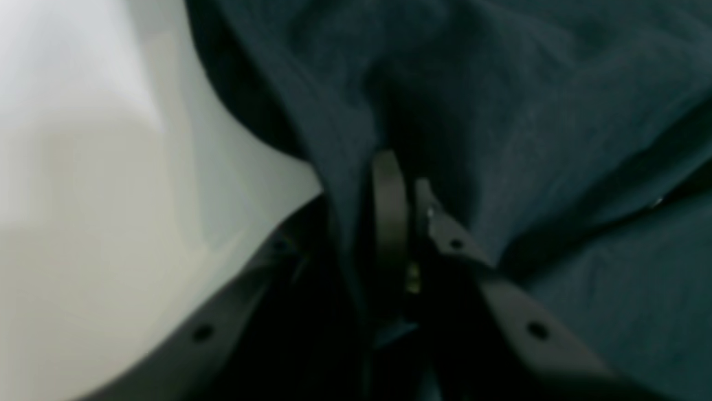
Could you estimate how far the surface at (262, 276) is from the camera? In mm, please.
77 millimetres
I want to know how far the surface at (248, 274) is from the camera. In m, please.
0.078 metres
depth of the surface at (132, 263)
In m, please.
0.103 metres
